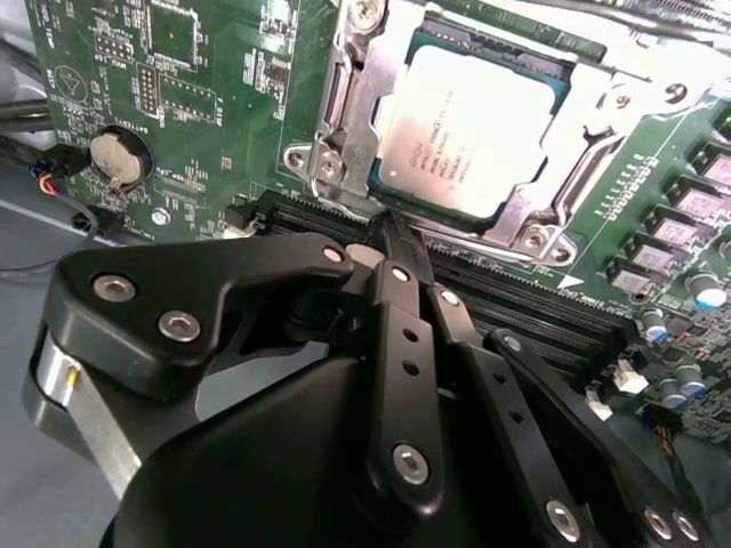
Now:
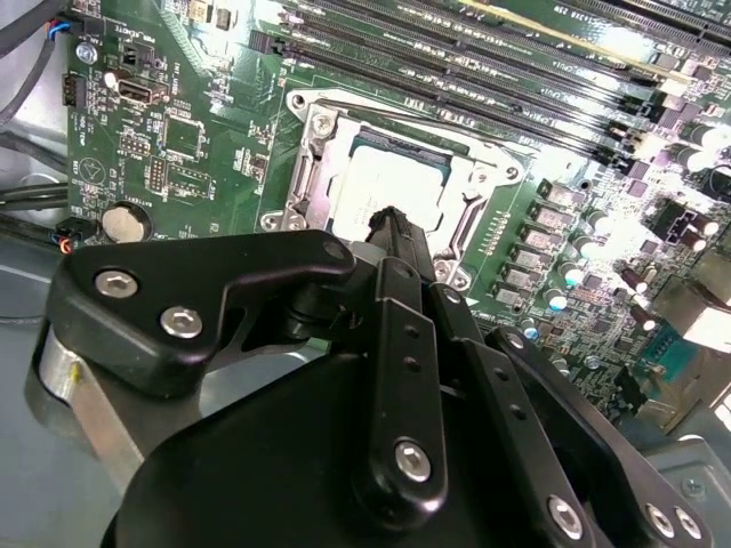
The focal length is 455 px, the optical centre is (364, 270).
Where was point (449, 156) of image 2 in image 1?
[569, 64]
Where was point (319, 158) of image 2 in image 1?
[360, 66]
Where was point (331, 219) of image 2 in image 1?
[378, 160]
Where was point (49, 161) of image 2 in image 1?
[27, 69]
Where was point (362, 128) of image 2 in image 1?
[428, 16]
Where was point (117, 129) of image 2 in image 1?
[88, 24]
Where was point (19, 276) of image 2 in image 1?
[17, 214]
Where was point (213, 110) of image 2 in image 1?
out of view
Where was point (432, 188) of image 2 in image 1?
[534, 118]
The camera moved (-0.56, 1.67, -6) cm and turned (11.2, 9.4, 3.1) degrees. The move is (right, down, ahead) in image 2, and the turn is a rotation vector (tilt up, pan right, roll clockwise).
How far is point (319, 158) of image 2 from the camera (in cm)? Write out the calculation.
Match in image 1: (360, 66)
Lens distortion: small
Corrected for the turn = (360, 66) rotated by (-11.2, -9.4, -3.1) degrees = (279, 166)
Disparity in x = 279 - 319 = -40 px
Pixels from centre = 279 - 364 = -85 px
Depth = (focal length * move right - pixels from centre * move ahead) / disparity = (455 * (-0.56) - (-85) * (-6)) / (-40) = (-254.8 - 510) / (-40) = -764.8 / (-40) = 19.1 cm
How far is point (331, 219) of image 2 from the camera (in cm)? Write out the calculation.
Match in image 1: (378, 160)
Lens distortion: small
Corrected for the turn = (378, 160) rotated by (-11.2, -9.4, -3.1) degrees = (300, 252)
Disparity in y = 252 - 219 = 33 px
Pixels from centre = 252 - 270 = -18 px
Depth = (focal length * move down - pixels from centre * move ahead) / disparity = (455 * 1.67 - (-18) * (-6)) / 33 = (759.85 - 108) / 33 = 651.85 / 33 = 19.8 cm
